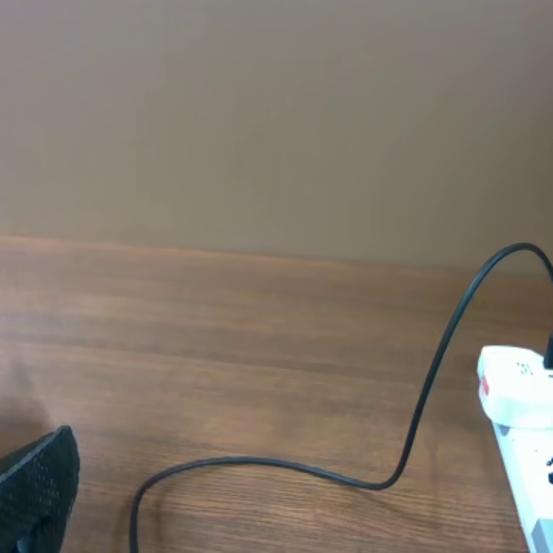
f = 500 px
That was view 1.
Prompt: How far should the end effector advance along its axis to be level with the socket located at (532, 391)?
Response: 19.9 cm

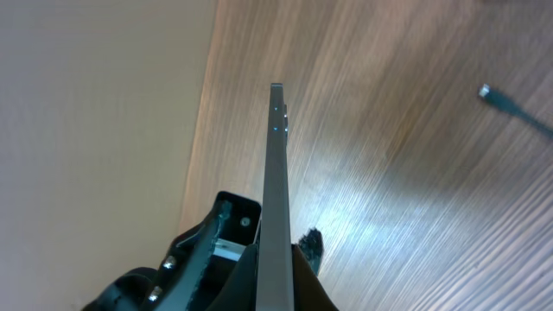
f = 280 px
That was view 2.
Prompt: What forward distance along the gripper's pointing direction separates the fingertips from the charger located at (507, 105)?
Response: 19.9 cm

